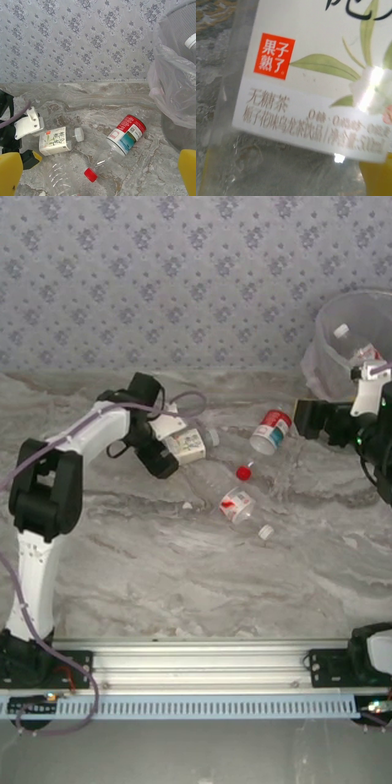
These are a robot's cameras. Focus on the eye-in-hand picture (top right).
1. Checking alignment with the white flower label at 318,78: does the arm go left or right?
right
